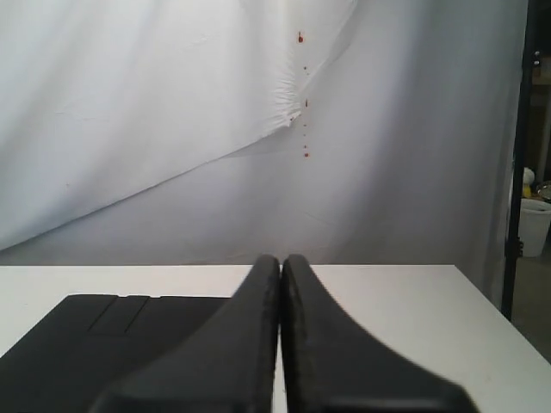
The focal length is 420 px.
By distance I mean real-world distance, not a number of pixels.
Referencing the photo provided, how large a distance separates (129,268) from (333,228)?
471mm

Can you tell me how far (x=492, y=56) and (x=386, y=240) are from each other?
454 mm

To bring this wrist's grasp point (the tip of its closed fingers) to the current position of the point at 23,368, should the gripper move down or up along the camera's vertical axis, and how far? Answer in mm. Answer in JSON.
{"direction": "down", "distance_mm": 127}

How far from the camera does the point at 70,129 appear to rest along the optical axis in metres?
0.890

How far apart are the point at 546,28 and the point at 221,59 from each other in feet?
2.158

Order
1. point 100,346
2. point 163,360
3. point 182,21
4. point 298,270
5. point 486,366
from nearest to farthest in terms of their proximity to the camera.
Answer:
point 163,360 → point 298,270 → point 100,346 → point 486,366 → point 182,21

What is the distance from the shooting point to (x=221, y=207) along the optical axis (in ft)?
3.166

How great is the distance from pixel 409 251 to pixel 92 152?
0.751 metres

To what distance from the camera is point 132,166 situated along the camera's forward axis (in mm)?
922

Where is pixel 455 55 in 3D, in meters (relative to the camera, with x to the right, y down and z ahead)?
(0.374, -0.277, 0.887)

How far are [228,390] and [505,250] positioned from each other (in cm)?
111.1

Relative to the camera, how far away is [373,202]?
972 millimetres

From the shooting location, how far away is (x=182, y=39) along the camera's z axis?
2.760 ft

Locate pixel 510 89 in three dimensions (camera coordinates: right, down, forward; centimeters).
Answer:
(49.9, -21.2, 90.7)

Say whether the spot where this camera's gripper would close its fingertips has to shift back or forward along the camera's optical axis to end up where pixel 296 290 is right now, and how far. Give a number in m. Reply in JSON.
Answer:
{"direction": "back", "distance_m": 0.026}

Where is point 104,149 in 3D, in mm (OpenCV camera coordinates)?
(-362, -84, 907)

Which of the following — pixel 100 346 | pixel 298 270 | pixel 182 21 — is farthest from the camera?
pixel 182 21

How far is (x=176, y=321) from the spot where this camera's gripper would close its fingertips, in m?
0.371

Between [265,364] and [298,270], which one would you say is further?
[298,270]

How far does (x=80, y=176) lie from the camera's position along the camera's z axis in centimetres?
92.6

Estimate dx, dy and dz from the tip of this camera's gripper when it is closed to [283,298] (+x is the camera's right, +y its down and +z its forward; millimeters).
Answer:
(0, -8, -20)

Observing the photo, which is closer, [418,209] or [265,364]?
[265,364]

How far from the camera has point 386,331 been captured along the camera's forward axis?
0.542 meters

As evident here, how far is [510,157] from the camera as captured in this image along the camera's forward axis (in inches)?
37.42

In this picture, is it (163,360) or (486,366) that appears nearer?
(163,360)

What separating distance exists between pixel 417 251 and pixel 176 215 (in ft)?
1.872

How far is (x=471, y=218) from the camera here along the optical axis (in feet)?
3.250
